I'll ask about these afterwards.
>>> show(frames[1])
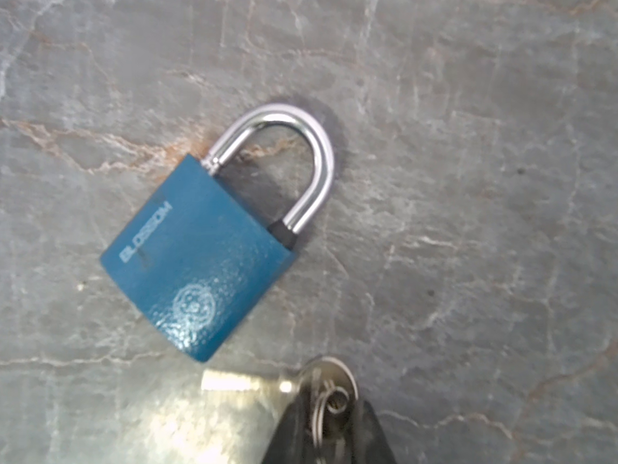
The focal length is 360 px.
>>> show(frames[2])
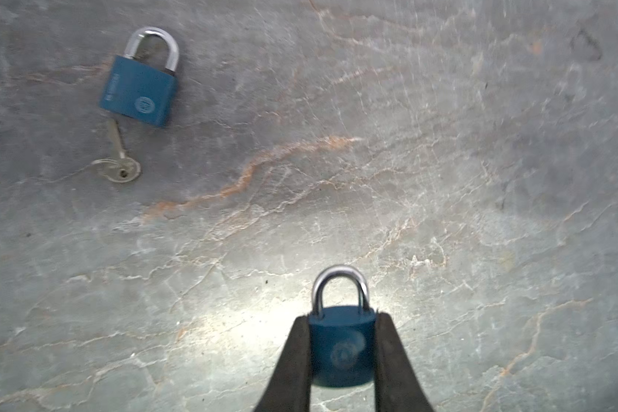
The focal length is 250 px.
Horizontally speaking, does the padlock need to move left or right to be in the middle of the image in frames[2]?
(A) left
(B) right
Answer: B
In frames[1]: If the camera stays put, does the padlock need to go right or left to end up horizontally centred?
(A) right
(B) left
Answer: A
